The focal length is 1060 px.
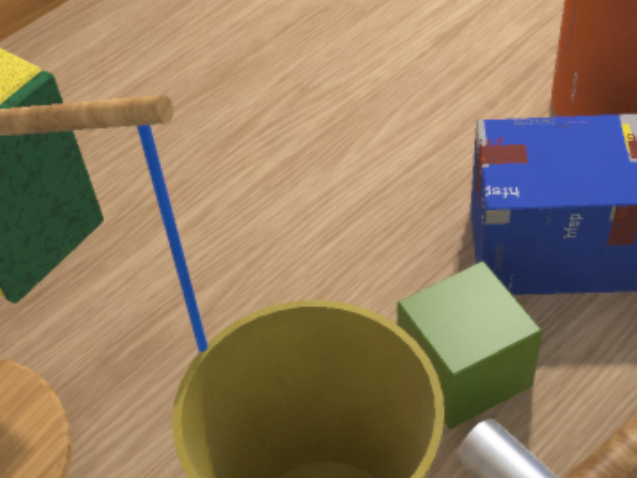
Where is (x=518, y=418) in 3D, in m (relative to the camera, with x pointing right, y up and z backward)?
(0.102, -0.091, -0.537)

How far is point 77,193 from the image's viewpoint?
0.476 m

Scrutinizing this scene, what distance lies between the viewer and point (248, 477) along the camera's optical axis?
1.384 ft

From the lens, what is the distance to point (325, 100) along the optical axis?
0.699 meters

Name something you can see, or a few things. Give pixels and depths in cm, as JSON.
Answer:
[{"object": "block", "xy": [473, 341], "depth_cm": 50.7}, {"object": "sponge", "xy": [2, 181], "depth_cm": 43.3}]

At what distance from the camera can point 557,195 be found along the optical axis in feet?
1.756

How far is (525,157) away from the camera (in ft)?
1.815

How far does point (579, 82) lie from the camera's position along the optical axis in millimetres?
629

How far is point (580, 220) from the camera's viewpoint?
0.538 m

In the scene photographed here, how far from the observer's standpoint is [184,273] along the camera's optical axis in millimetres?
341
